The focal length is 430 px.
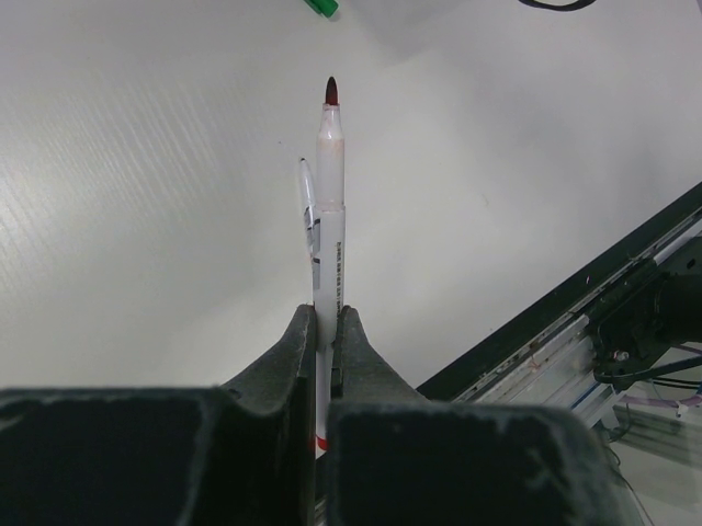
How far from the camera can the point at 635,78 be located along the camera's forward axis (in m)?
0.43

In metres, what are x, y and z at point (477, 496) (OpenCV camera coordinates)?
(0.009, 0.016, 0.030)

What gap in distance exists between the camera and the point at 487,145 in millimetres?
346

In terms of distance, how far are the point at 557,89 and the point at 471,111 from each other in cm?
10.7

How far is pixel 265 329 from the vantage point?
0.26 m

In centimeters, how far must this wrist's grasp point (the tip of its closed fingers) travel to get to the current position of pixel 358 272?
14.3

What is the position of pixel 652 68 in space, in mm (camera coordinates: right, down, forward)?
(316, -207, 444)

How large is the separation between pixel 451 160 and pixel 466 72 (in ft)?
0.25

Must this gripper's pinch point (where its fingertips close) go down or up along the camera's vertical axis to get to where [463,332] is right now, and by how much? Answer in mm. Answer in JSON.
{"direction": "down", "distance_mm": 32}

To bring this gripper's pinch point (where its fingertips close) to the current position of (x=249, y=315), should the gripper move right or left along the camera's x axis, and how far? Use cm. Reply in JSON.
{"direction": "left", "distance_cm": 6.2}

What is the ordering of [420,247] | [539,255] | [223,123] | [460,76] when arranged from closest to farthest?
[223,123], [420,247], [460,76], [539,255]

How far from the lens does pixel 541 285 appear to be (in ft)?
1.18

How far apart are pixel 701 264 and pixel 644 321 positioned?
11.6 cm

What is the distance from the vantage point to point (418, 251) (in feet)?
1.03

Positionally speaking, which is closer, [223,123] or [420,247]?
[223,123]

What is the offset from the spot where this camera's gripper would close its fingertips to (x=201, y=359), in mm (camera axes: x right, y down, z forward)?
(-87, 36, 99)

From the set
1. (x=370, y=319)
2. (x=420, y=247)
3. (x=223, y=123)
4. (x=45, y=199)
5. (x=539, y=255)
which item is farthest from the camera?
(x=539, y=255)

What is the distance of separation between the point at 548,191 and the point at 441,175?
0.11m

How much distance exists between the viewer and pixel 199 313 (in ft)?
0.82

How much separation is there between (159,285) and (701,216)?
0.54 meters

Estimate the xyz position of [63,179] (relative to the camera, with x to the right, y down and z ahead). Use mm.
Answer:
(-152, -46, 226)

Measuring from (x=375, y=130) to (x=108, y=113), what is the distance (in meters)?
0.17

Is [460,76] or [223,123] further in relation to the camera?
[460,76]

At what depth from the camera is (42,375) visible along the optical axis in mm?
216

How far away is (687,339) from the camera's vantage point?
0.38 m

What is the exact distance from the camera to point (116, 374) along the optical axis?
0.754ft

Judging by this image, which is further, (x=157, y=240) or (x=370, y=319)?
(x=370, y=319)
